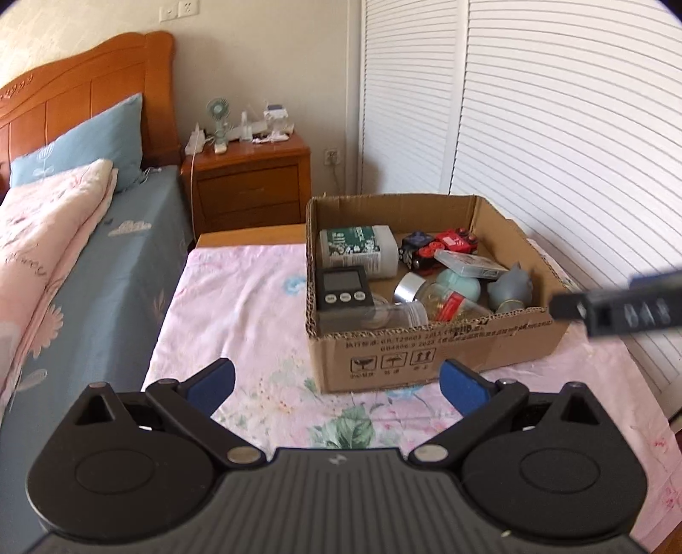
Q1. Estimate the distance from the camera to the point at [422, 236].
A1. 381 mm

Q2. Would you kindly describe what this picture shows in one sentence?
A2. A black robotic gripper is in front of an open box of assorted items on a flower-patterned cloth, in a bedroom with a bed, a nightstand and white louvered doors.

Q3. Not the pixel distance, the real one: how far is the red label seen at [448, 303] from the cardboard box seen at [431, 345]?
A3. 53 mm

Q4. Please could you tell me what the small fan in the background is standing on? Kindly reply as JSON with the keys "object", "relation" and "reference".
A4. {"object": "small fan", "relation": "on", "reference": "wooden nightstand"}

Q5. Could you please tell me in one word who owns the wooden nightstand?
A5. Unknown

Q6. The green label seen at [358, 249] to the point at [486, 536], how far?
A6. 307 mm

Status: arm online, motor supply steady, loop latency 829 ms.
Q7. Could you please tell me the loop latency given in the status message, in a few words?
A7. It is 829 ms.

